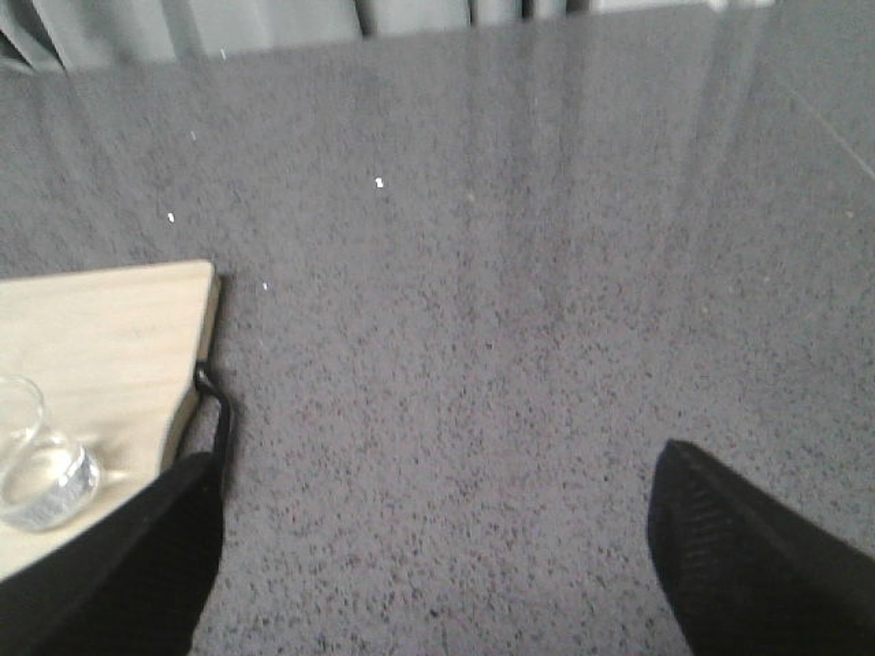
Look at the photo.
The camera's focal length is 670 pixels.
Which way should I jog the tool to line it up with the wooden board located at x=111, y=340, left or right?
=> Left
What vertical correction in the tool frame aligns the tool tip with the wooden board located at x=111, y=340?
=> Down by 8.0 cm
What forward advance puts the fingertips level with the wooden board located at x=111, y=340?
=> 26.1 cm
